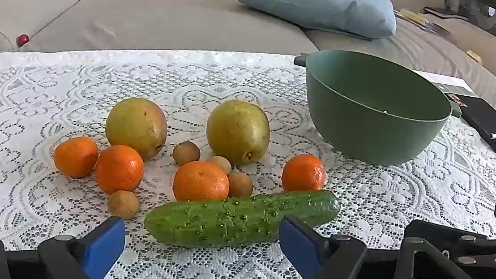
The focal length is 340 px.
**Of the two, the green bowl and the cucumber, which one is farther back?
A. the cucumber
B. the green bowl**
B

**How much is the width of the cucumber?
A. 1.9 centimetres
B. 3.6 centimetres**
B

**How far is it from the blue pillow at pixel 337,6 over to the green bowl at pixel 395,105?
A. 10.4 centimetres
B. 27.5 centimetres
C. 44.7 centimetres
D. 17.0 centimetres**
C

